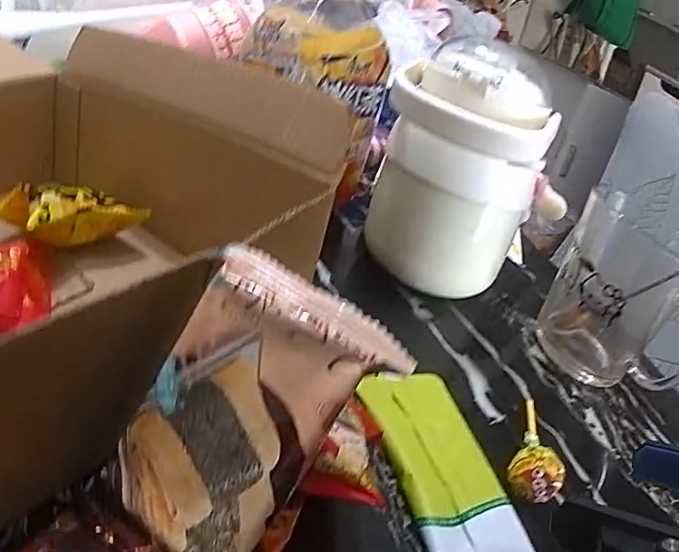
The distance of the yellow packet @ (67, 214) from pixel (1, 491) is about 6.6 in.
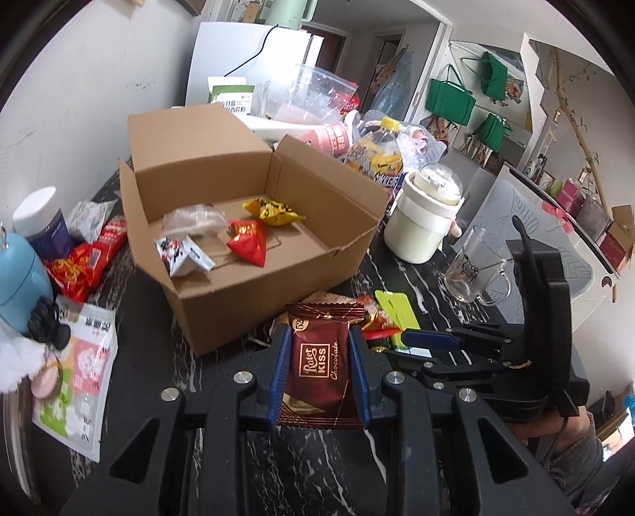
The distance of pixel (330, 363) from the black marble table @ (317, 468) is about 5.0 in.
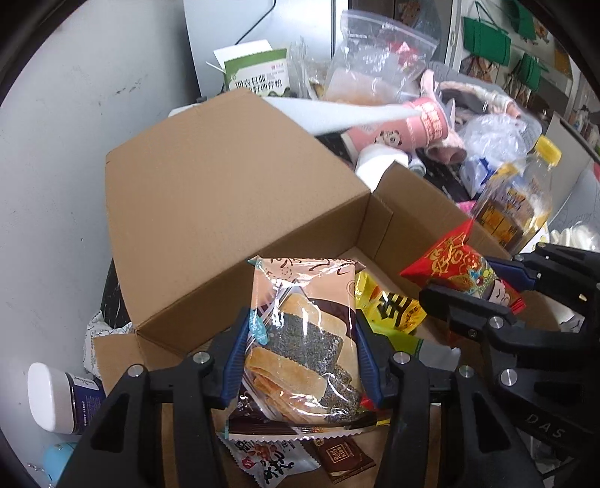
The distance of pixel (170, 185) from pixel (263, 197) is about 3.6 in.
